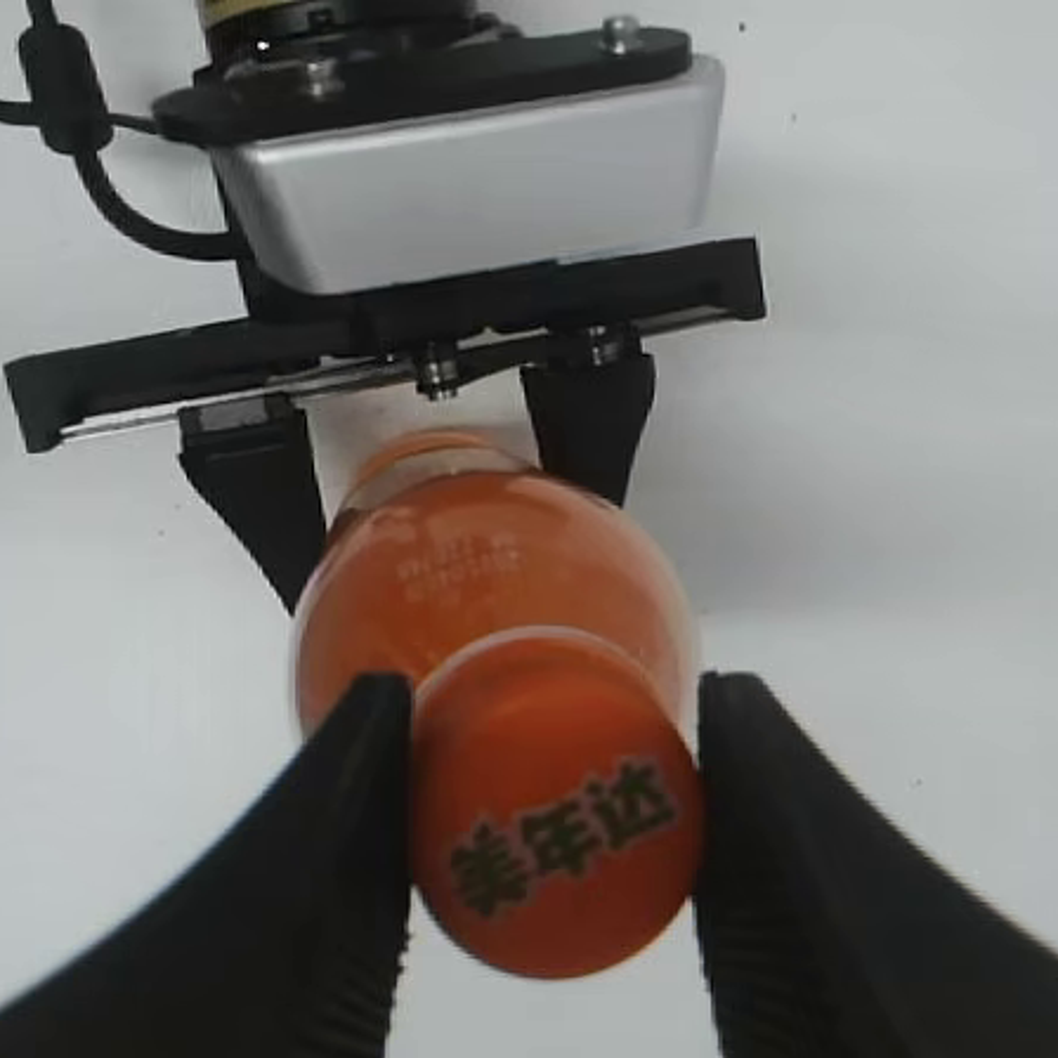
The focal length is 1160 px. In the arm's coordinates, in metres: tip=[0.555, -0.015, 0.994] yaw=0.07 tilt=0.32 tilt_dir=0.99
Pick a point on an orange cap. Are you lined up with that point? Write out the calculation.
Orange cap: at (551, 825)
Where the gripper would land: (559, 767)
Error right in the image: about -0.003 m
Error up in the image: about -0.001 m
Image right, in the arm's axes = (cos(yaw), sin(yaw)) = (cos(0.07), sin(0.07)) = (0.998, 0.070)
Image up, in the arm's axes = (-sin(yaw), cos(yaw)) = (-0.070, 0.998)
Move = error right * image right + error up * image up = -0.003 * (0.998, 0.070) + (-0.001) * (-0.070, 0.998) = (-0.003, -0.001) m
Target = tip + move = (0.555, -0.015) + (-0.003, -0.001) = (0.552, -0.016) m
Distance to move = sqrt((-0.003)^2 + (-0.001)^2) = 0.003 m
Lined up (within 0.02 m)? 0.003 < 0.02, so yes
